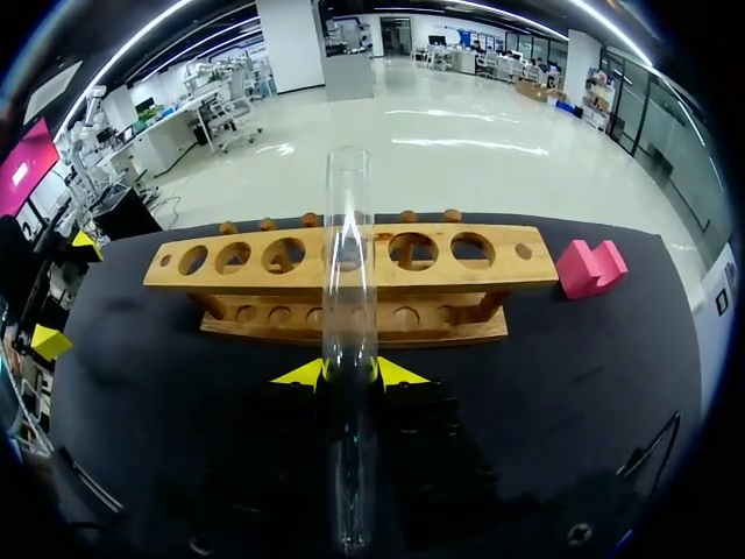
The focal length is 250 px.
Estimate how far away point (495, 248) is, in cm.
10.3
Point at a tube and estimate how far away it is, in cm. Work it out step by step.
Pixel: (350, 297)
Edge pixels: (323, 351), (376, 351)
Apparent size = 376 − 323 = 53 px
True size ≈ 2.2 cm
Distance from the camera = focal length × true size / apparent size = 250 × 2.2 / 53 = 10.4 cm
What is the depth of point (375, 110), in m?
2.549
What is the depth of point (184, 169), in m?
2.323
